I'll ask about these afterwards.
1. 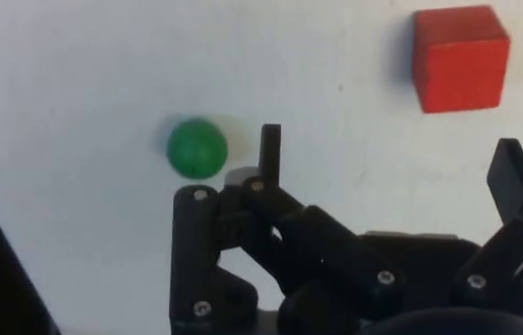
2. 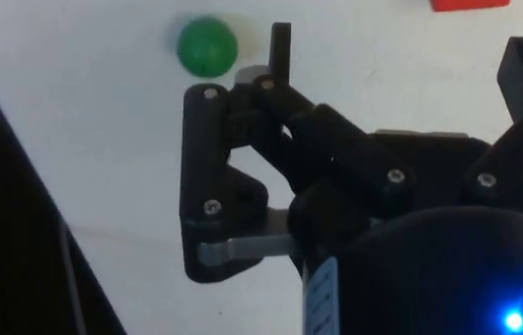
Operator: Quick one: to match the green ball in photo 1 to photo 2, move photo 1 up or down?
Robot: up
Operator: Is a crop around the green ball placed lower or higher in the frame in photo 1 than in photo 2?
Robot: lower
